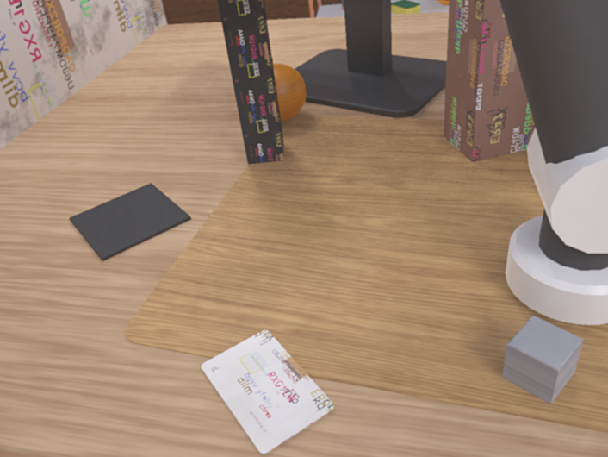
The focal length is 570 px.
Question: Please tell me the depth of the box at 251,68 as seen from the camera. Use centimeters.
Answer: 55.8 centimeters.

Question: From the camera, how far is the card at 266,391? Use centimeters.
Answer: 36.9 centimeters.

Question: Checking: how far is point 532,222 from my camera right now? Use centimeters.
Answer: 42.8 centimeters.

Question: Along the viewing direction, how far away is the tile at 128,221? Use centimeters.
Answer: 55.0 centimeters.

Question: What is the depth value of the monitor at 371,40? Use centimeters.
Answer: 74.1 centimeters.

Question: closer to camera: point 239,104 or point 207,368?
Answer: Point 207,368.

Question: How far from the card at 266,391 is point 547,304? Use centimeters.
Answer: 19.8 centimeters.

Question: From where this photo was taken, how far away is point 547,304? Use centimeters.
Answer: 38.7 centimeters.

